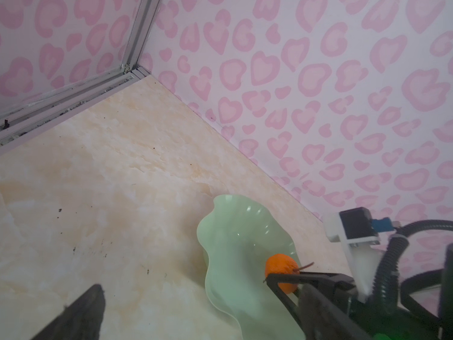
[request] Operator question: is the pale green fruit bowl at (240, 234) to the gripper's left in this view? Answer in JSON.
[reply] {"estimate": false}
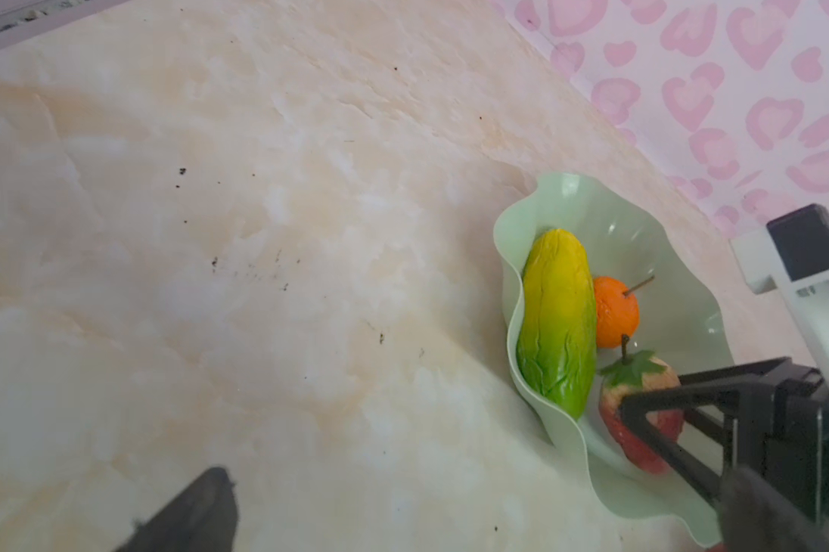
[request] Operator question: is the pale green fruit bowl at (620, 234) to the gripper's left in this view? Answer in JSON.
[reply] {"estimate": false}
